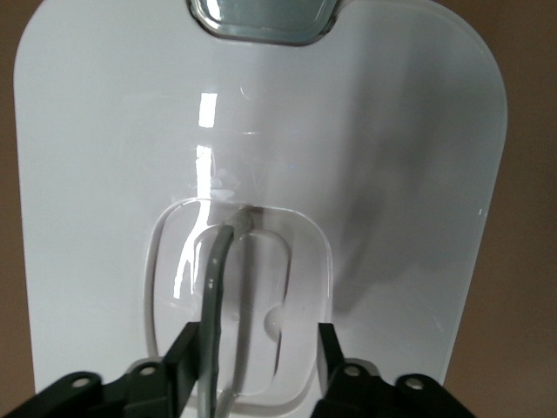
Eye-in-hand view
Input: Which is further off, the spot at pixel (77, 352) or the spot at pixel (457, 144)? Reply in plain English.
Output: The spot at pixel (77, 352) is the more distant one.
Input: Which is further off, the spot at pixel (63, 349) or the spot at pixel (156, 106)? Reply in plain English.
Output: The spot at pixel (63, 349) is the more distant one.
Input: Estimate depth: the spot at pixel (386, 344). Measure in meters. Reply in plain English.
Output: It's 0.180 metres away.
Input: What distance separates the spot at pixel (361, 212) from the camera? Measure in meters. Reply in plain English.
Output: Looks like 0.163 metres.
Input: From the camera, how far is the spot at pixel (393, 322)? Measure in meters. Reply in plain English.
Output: Somewhere near 0.177 metres.
